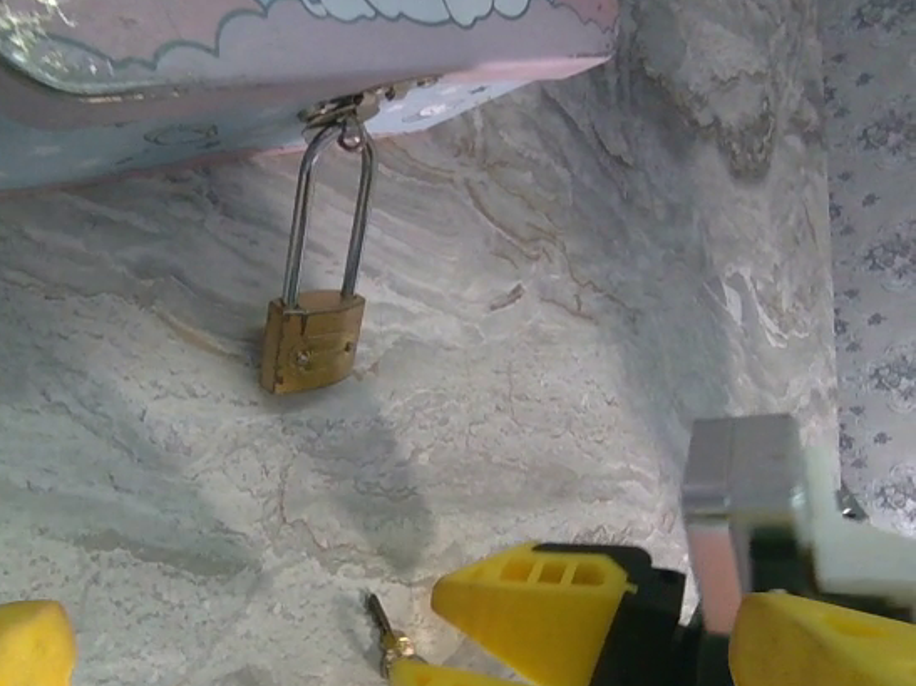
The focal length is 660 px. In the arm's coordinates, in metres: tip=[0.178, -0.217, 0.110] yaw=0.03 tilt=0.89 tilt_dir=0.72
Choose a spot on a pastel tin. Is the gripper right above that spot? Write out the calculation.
Pastel tin: at (180, 86)
Going straight down, the gripper lands at: (129, 547)
Error right in the picture ≈ -0.024 m, ignoring height (the point only appears right of the landing spot because of the viewpoint)
Error up in the picture ≈ 0.081 m
Picture right, in the arm's axes = (cos(yaw), sin(yaw)) = (cos(0.03), sin(0.03)) = (1.000, 0.030)
Picture up, in the arm's axes = (-sin(yaw), cos(yaw)) = (-0.030, 1.000)
Move = error right × picture right + error up × picture up = -0.024 × (1.000, 0.030) + 0.081 × (-0.030, 1.000) = (-0.026, 0.080) m
New position = tip + move = (0.178, -0.217) + (-0.026, 0.080) = (0.152, -0.137) m
Length of the move = √((-0.026)² + 0.080²) = 0.084 m
Lined up (within 0.02 m)? 0.084 ≥ 0.02, so no
